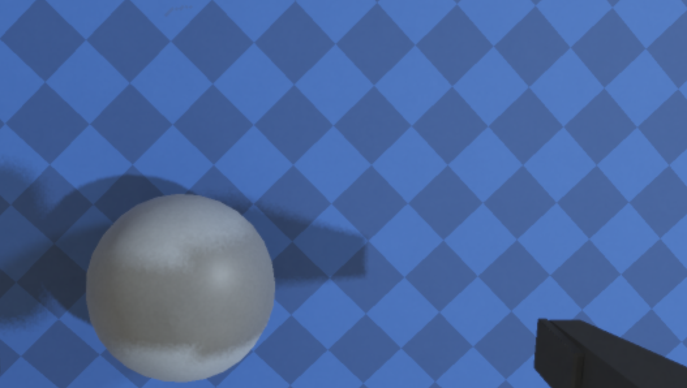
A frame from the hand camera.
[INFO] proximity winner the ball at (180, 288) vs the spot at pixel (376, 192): The ball at (180, 288).
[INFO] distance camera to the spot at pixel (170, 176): 16.6 centimeters.
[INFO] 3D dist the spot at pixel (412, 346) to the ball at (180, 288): 8.0 centimeters.
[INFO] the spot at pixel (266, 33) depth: 16.4 centimeters.
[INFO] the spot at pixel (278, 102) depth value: 16.7 centimeters.
